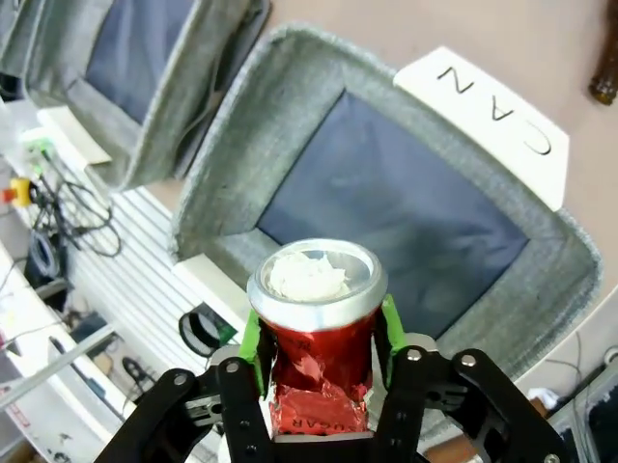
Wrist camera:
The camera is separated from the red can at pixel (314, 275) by 13 cm.
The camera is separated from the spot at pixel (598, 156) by 23 cm.
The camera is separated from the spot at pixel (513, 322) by 27 cm.
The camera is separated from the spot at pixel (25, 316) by 72 cm.
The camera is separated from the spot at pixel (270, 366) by 12 cm.
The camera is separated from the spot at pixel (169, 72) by 24 cm.
